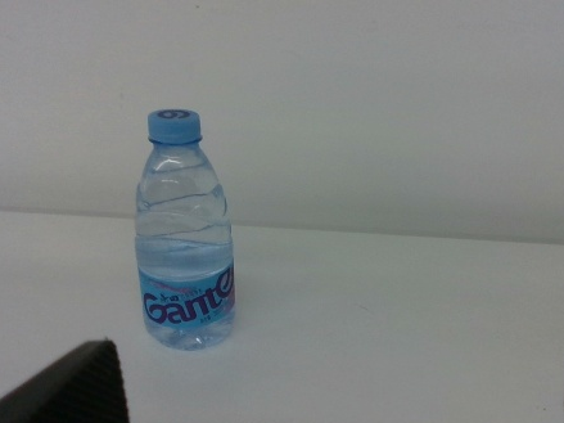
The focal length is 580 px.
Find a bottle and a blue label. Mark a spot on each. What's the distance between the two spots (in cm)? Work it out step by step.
Bottle: pixel (181, 220), depth ≈ 39.0 cm
Blue label: pixel (185, 304), depth ≈ 41.0 cm
Offset in the image plane ≈ 5.9 cm
Depth offset = 41.0 − 39.0 = 2.0 cm
Distance = √(offset in the image plane² + depth offset²) = √(5.9² + 2.0²) = 6.2 cm
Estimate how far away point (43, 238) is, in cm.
56.8
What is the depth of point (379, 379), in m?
0.41
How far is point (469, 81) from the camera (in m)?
0.58
